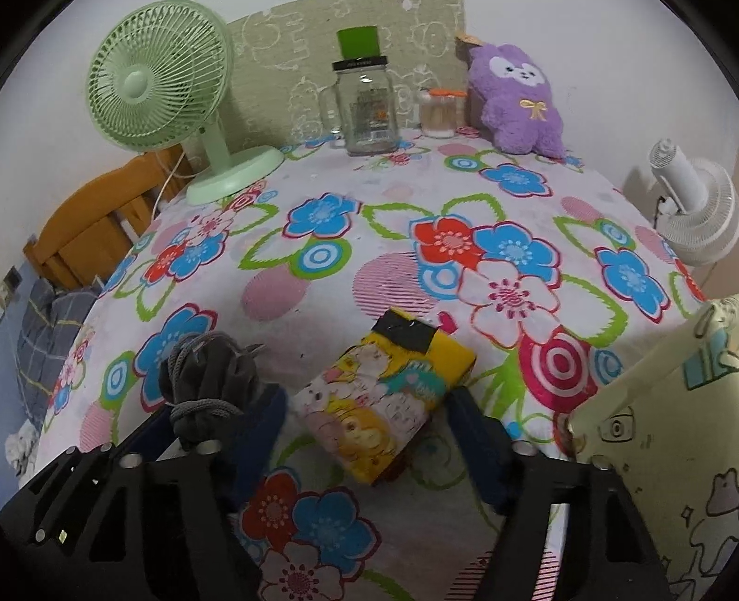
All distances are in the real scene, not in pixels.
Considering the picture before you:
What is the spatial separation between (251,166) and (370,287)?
31.1 centimetres

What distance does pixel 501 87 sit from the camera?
0.296 meters

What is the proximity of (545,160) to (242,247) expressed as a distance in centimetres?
40.5

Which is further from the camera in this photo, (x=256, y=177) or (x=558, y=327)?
(x=256, y=177)

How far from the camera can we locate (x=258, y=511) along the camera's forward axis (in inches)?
4.07

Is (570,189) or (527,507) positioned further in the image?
(570,189)

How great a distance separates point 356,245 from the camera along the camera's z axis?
0.734 feet

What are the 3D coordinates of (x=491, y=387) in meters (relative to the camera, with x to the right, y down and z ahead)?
(0.062, 0.044, 0.133)

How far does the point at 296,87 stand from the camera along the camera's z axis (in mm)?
389

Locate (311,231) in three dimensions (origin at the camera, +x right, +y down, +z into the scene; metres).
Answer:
(-0.052, -0.061, 0.248)

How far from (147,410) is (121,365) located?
0.226 feet

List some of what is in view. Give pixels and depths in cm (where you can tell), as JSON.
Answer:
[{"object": "pale yellow cartoon-print bin", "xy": [667, 440]}, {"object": "white fan", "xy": [695, 206]}, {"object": "yellow cartoon-print soft pack", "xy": [382, 402], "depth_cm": 11.1}]

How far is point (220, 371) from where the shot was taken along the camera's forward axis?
12.7 cm

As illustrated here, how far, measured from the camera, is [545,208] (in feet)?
0.770

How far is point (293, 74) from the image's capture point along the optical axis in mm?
370

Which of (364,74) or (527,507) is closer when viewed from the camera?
(527,507)

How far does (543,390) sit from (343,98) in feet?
1.235

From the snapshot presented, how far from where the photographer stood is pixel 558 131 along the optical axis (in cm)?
30.2
